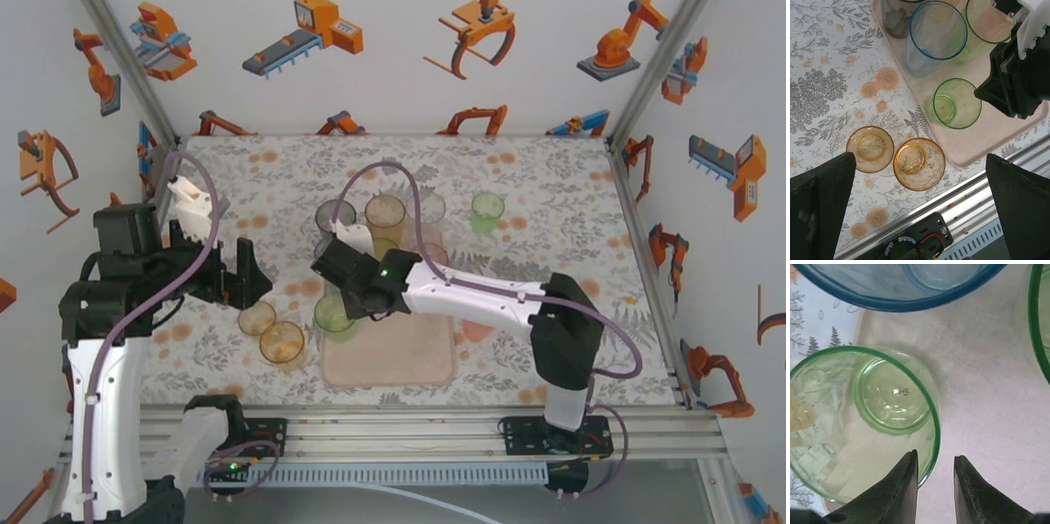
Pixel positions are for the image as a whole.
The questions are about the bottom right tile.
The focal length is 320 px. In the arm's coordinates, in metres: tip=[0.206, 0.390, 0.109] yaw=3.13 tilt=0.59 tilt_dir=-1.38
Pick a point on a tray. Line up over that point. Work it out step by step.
Tray: at (1002, 453)
Where the gripper would land: (954, 410)
Offset right in the image: about 0.036 m
Offset up in the image: about -0.034 m
Image right, in the arm's axes = (cos(yaw), sin(yaw)) = (cos(3.13), sin(3.13)) = (-1.000, 0.012)
Image up, in the arm's axes = (-sin(yaw), cos(yaw)) = (-0.012, -1.000)
Move = offset right * image right + offset up * image up = 0.036 * (-1.000, 0.012) + (-0.034) * (-0.012, -1.000) = (-0.036, 0.034) m
Target = tip + move = (0.206, 0.390) + (-0.036, 0.034) = (0.170, 0.424) m
Length of the move = sqrt((-0.036)^2 + 0.034^2) = 0.050 m
Lined up already (within 0.02 m)? 0.050 >= 0.02, so no
